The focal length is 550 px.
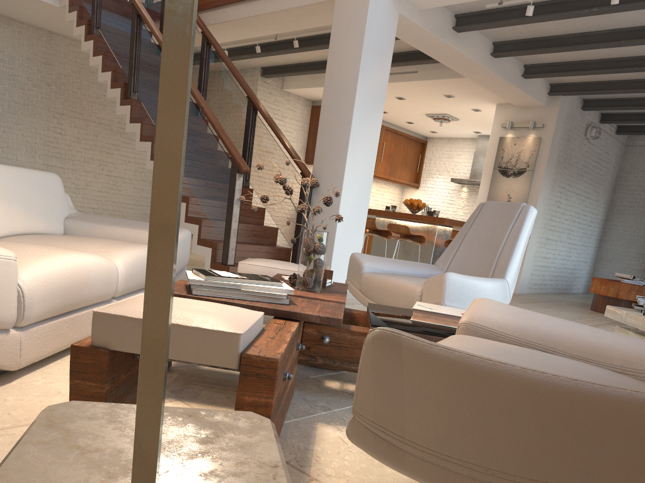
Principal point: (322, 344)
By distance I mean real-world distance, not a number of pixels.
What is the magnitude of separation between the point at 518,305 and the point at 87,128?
7.39 m

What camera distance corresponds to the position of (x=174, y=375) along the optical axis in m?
2.30

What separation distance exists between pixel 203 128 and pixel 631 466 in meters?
5.18

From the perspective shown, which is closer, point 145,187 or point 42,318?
point 42,318

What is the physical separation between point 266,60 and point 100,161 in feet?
10.7

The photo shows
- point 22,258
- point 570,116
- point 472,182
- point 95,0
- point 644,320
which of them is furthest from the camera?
point 472,182

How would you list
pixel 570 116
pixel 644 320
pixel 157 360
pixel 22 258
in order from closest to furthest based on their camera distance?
pixel 157 360
pixel 22 258
pixel 644 320
pixel 570 116

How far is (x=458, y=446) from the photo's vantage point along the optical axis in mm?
1002

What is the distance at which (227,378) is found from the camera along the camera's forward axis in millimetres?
2357

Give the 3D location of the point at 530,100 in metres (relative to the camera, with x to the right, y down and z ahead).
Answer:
(2.97, -3.47, 7.83)

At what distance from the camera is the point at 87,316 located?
2414 mm

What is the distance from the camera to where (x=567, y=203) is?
9.05 metres

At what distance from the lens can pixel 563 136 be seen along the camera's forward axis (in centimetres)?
828

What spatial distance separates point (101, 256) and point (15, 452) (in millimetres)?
2246

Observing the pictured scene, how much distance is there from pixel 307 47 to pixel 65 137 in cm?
426

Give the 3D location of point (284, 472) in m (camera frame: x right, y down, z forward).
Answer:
(-0.03, 0.11, 0.46)

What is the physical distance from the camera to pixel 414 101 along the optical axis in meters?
9.22

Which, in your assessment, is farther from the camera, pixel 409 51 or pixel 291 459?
pixel 409 51

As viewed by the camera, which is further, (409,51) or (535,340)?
(409,51)

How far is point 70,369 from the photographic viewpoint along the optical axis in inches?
57.5

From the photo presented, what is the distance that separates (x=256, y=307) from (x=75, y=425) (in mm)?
1495

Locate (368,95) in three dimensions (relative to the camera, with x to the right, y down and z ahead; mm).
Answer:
(447, -2405, 5307)

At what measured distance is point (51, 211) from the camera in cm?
325
